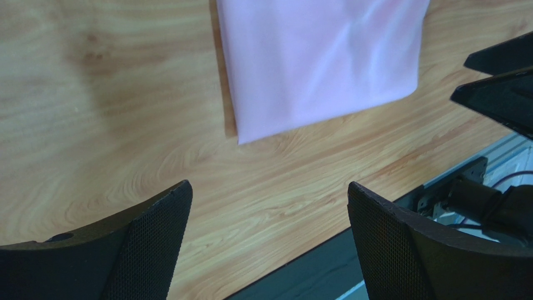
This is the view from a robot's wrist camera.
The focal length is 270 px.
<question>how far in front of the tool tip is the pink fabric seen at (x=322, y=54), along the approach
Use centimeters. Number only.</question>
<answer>14.9</answer>
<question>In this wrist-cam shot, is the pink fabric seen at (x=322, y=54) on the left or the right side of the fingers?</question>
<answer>right</answer>
